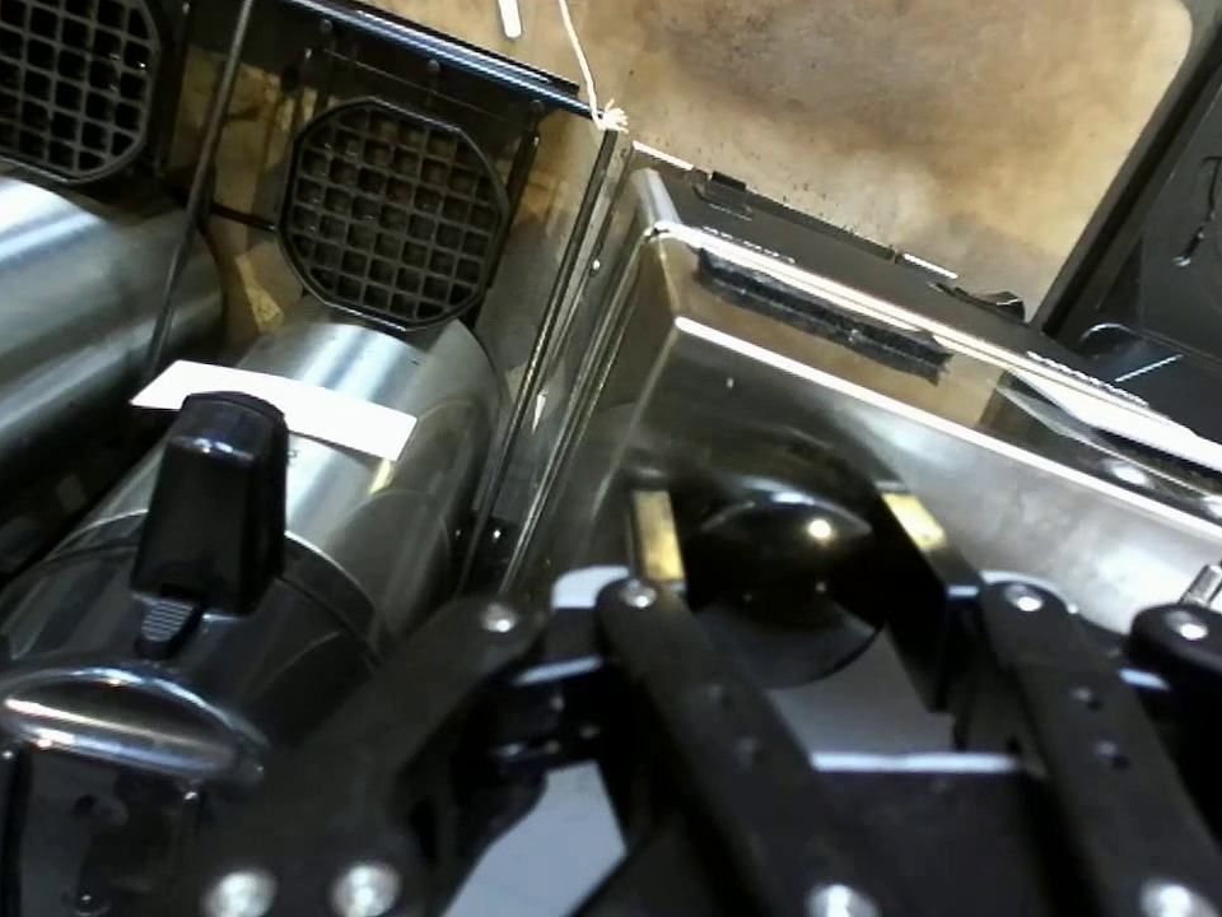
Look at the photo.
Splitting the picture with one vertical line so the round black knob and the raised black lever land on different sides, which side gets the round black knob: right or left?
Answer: Right
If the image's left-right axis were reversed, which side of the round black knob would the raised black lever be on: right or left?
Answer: Right
